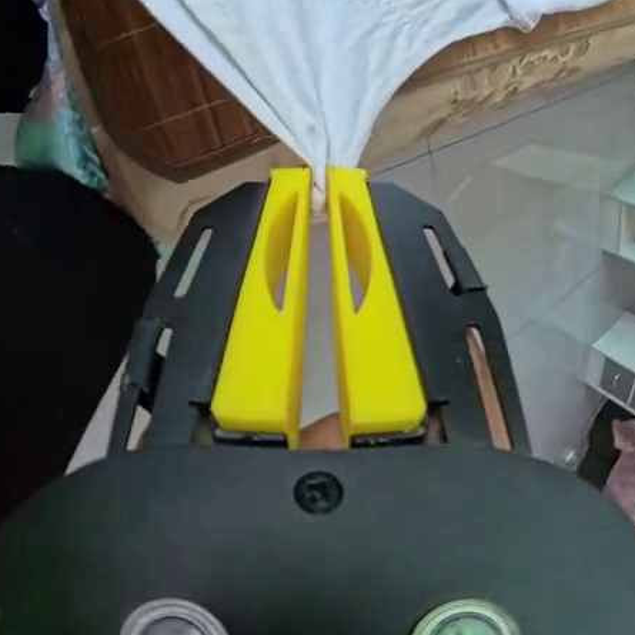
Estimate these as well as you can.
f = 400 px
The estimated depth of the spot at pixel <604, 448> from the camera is 3.21 m.
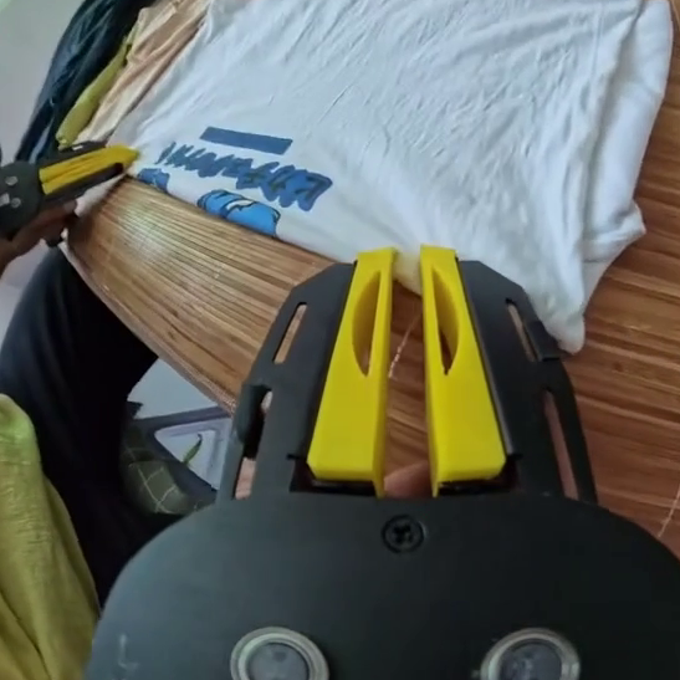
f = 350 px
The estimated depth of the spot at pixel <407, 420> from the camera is 0.21 m.
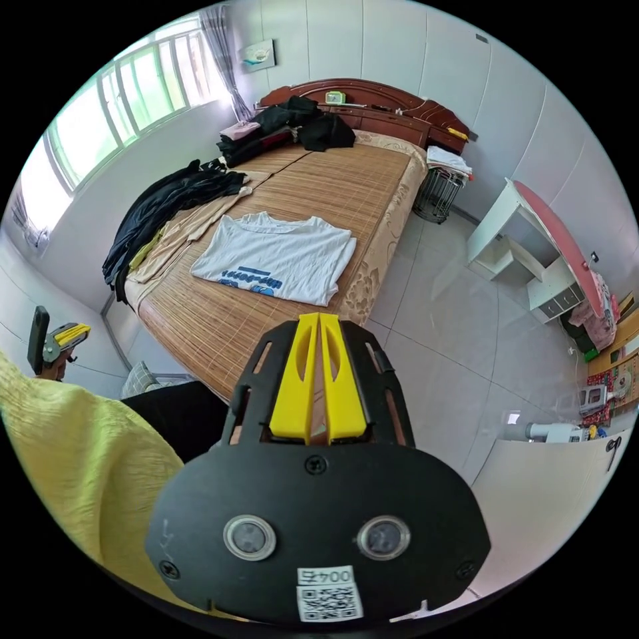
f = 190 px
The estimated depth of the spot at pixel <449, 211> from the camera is 2.00 m.
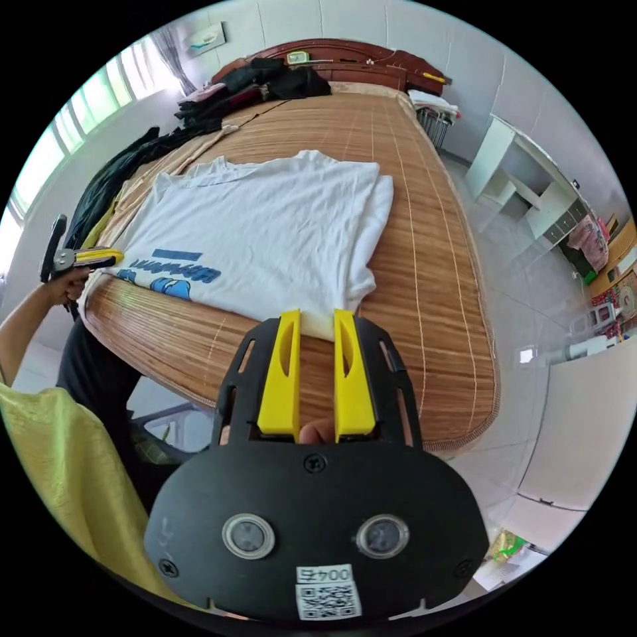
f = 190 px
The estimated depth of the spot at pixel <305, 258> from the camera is 0.31 m.
